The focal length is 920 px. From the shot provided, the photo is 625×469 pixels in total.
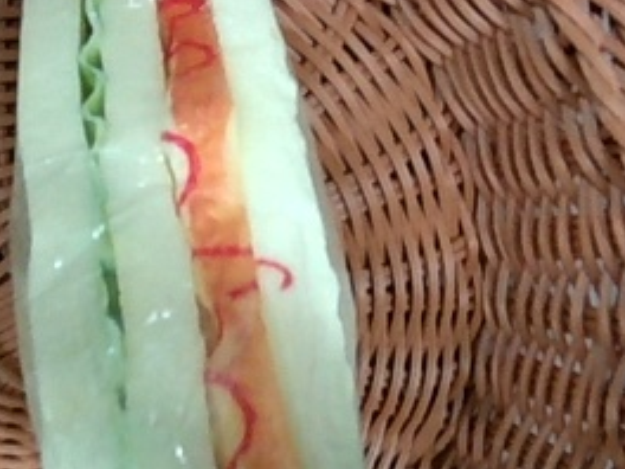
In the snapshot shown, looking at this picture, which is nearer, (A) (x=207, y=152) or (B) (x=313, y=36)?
(A) (x=207, y=152)

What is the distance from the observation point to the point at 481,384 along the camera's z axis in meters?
0.243

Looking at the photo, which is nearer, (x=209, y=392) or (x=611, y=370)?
(x=209, y=392)

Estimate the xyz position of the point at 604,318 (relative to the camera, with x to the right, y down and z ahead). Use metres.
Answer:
(0.068, 0.019, 0.216)

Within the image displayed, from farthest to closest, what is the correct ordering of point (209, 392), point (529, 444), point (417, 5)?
point (529, 444) > point (417, 5) > point (209, 392)

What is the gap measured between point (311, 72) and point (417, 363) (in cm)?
8.1

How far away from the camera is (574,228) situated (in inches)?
8.51

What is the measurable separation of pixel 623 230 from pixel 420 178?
2.00 inches

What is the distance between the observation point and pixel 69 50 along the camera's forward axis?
0.591ft

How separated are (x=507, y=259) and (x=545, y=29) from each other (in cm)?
6.2

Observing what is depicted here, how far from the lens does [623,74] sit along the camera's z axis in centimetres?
19.4

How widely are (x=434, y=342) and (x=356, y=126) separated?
0.061m

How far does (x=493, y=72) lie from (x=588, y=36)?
0.025 m

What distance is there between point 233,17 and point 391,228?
0.077 meters

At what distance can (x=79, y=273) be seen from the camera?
166 millimetres

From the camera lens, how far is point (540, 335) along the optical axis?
23.0 centimetres

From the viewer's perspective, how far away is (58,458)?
0.162 m

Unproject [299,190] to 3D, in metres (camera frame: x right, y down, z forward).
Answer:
(-0.002, -0.008, 0.167)

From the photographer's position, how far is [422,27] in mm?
215

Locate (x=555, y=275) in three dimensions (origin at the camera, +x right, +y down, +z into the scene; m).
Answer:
(0.059, 0.010, 0.224)

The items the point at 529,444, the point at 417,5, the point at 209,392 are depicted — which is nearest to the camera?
the point at 209,392

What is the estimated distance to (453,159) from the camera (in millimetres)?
230

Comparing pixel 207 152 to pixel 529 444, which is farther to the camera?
pixel 529 444
